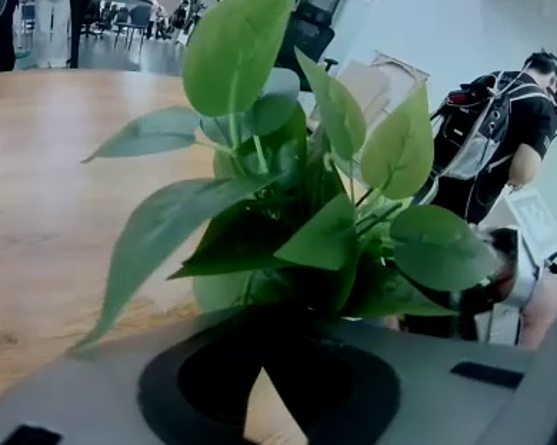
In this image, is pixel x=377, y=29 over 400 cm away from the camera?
No
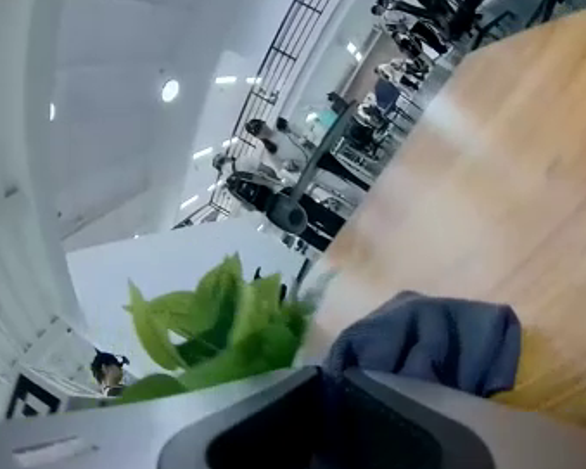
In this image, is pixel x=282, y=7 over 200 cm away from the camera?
Yes
